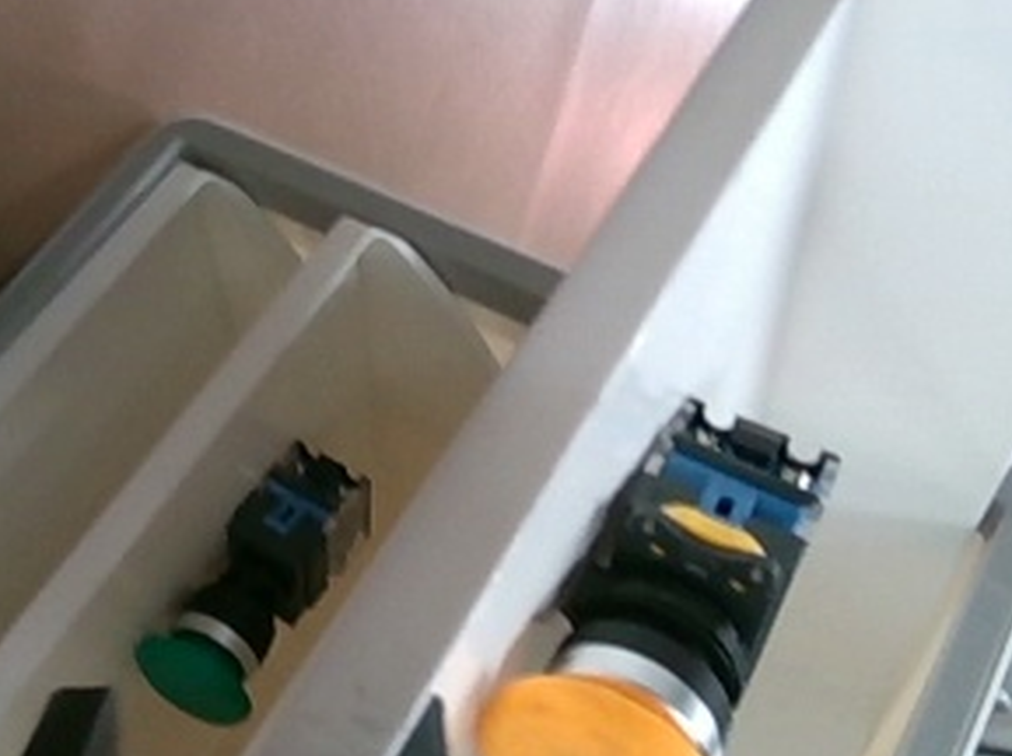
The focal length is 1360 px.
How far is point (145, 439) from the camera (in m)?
0.445
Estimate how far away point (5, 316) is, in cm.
40.6
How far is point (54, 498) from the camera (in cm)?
42.1
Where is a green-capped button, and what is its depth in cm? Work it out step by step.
Pixel: (243, 593)
Edge pixels: (176, 704), (334, 464)
Size in pixels = sqrt((334 - 176)^2 + (704 - 464)^2) = 287 px
True size ≈ 8.6 cm
Depth = focal length * true size / size in pixels = 1360 * 8.6 / 287 = 40.8 cm
